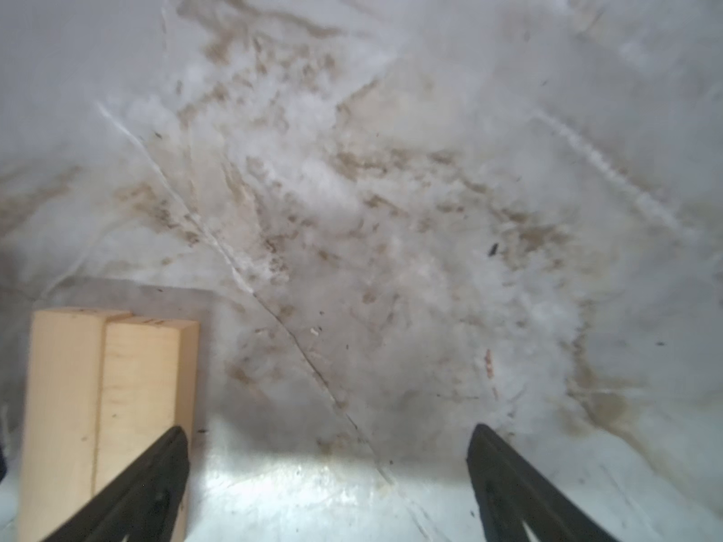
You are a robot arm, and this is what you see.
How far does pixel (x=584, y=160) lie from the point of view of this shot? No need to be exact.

Approx. 12 centimetres.

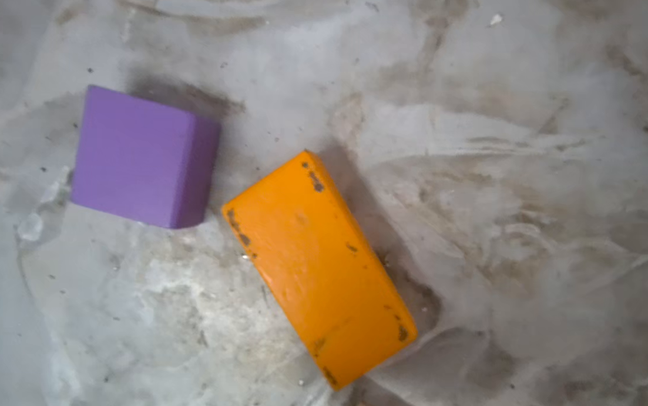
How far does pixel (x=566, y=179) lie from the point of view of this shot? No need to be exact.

Approx. 11 centimetres.

